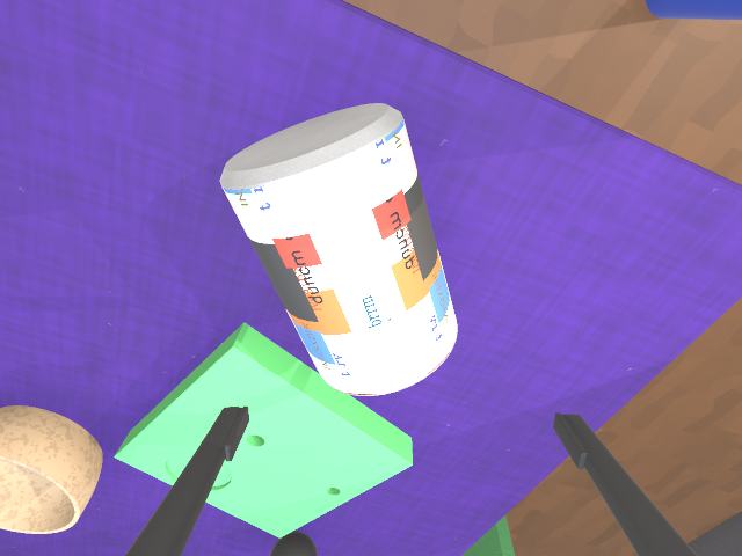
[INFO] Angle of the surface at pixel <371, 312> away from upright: 76°
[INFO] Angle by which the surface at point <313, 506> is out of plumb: 90°
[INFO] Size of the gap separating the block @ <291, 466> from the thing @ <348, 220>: 2 inches
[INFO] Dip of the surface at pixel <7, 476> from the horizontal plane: 74°
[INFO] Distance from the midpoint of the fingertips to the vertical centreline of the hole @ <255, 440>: 6 inches
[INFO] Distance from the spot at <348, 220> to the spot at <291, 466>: 9 inches
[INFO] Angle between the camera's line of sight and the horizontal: 58°
